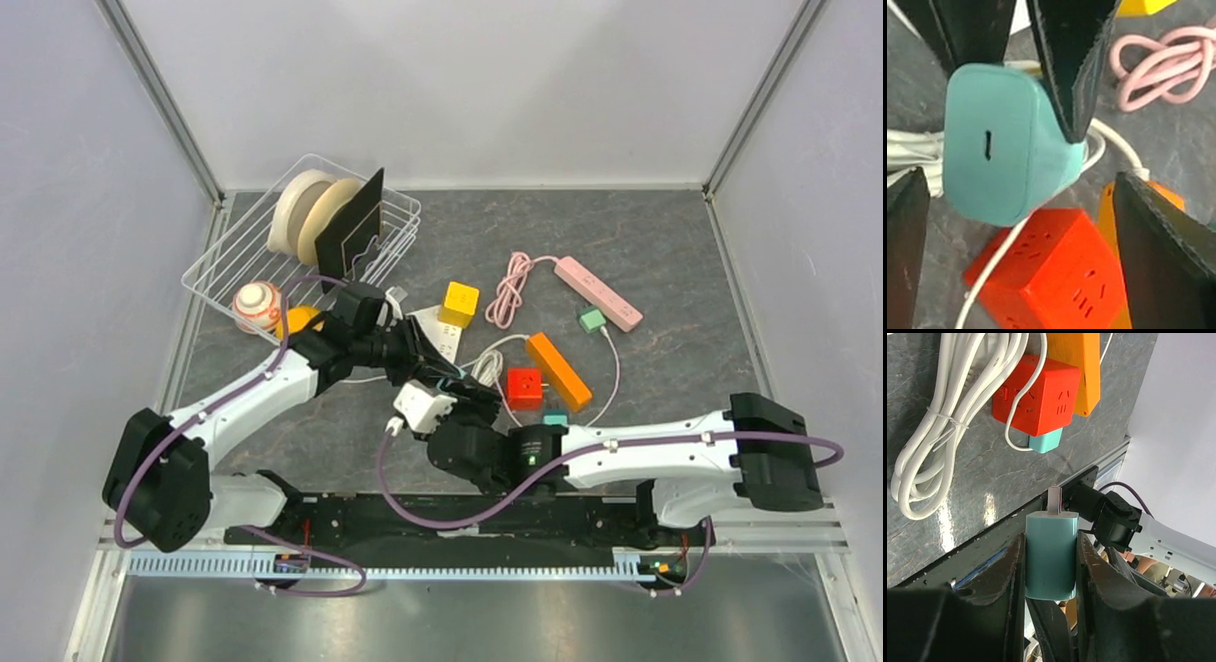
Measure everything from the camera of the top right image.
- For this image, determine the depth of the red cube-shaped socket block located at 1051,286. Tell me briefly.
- 28.4 cm from the camera.
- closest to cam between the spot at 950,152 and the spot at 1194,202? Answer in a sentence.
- It looks like the spot at 950,152 is nearer.
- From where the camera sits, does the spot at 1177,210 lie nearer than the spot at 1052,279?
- Yes.
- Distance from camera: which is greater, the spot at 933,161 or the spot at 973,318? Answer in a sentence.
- The spot at 973,318 sits farther back.
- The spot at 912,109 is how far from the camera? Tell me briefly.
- Estimated at 30.2 cm.
